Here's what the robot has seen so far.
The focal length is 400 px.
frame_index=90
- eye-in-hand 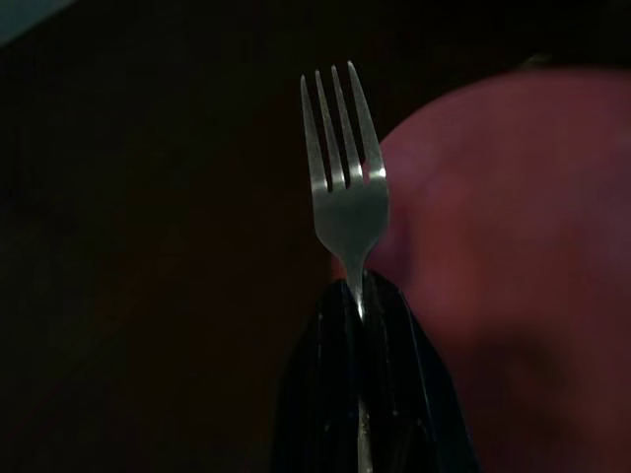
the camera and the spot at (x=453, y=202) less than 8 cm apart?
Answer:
No
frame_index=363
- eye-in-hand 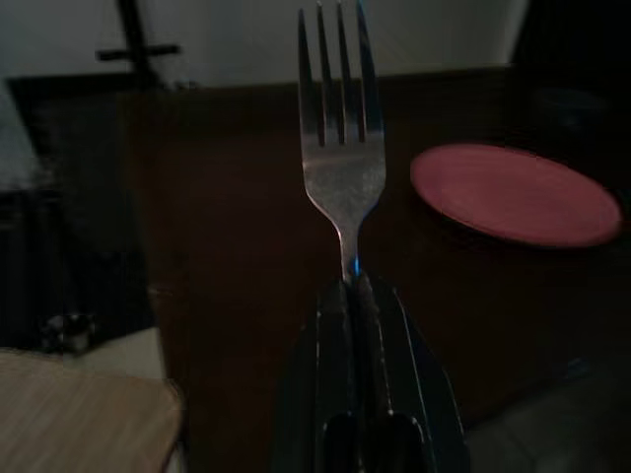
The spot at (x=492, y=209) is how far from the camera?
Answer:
37.4 cm
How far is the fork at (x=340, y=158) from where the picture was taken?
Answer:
12.0 cm
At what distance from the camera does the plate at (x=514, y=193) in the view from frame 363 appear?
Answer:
40.2 cm
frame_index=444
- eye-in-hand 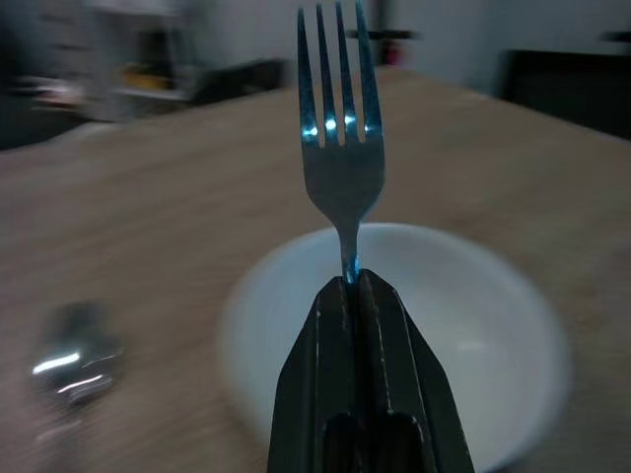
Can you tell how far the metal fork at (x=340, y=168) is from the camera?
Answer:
11.9 cm
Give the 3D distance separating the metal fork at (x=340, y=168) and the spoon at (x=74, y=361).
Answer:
21.8 cm
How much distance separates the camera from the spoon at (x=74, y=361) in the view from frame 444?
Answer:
23.8 cm
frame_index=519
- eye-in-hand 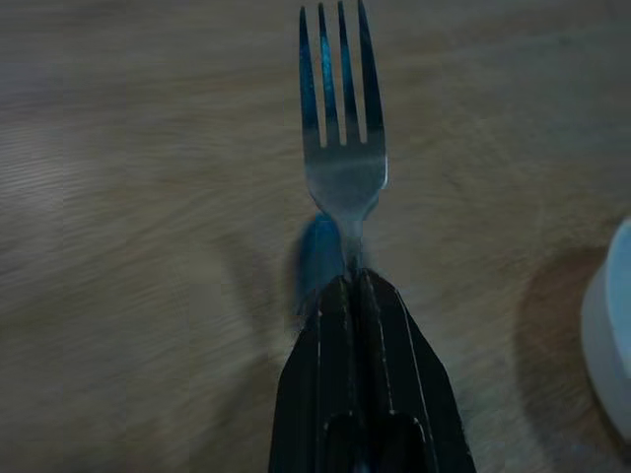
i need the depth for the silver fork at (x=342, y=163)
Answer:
11.8 cm
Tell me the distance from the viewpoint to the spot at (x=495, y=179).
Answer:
22.8 cm
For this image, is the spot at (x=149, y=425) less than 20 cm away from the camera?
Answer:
Yes
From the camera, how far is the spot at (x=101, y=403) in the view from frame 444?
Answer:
21.7 cm
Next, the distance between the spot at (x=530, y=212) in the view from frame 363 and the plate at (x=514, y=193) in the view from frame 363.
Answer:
3.5 cm
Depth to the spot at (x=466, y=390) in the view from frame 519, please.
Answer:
16.7 cm
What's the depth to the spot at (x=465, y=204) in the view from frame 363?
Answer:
37.5 cm
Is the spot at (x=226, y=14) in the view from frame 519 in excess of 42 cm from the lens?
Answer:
No
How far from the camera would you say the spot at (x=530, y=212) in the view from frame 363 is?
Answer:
37.4 cm
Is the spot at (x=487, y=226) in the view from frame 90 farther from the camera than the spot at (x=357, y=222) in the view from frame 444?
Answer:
Yes
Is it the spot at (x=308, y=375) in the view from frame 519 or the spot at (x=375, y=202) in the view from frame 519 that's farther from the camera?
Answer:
The spot at (x=375, y=202) in the view from frame 519
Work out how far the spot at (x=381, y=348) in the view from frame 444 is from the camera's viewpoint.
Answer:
7.4 cm
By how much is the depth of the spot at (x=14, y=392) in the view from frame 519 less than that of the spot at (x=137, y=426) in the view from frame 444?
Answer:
6.9 cm
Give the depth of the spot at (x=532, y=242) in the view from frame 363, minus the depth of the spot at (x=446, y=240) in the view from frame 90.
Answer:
16.3 cm
